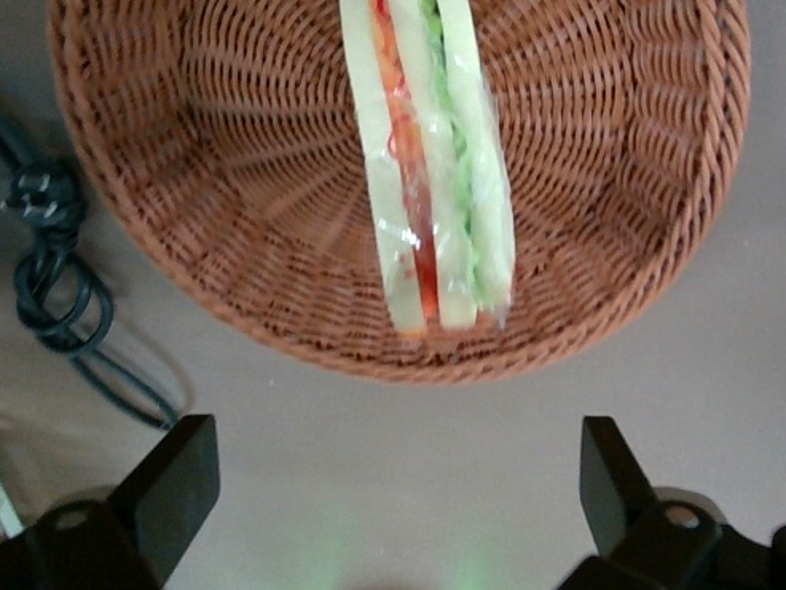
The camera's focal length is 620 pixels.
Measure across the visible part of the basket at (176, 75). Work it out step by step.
Actual size ~ 28.9 cm
Edges: (62, 110), (746, 110)
Size in pixels = 746 - 62 = 684 px
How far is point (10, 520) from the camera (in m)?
0.520
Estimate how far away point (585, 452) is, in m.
0.140
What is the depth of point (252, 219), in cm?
34.5
